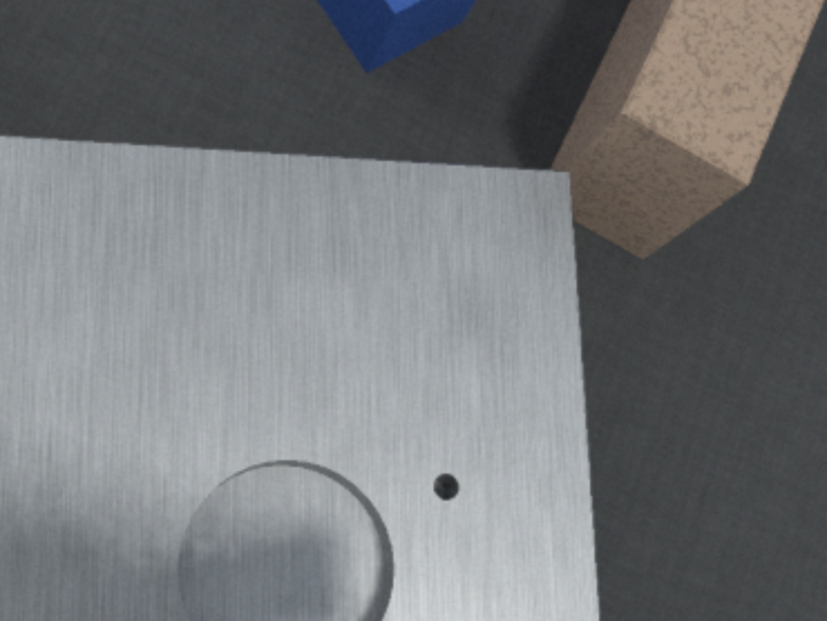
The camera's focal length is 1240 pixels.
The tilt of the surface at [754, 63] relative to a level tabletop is 0 deg.
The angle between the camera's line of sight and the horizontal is 69 deg.
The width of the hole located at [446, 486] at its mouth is 0.2 inches.
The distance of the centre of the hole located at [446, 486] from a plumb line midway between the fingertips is 2.3 inches.
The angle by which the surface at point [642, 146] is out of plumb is 0 deg.
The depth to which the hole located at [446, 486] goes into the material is 0.4 inches.
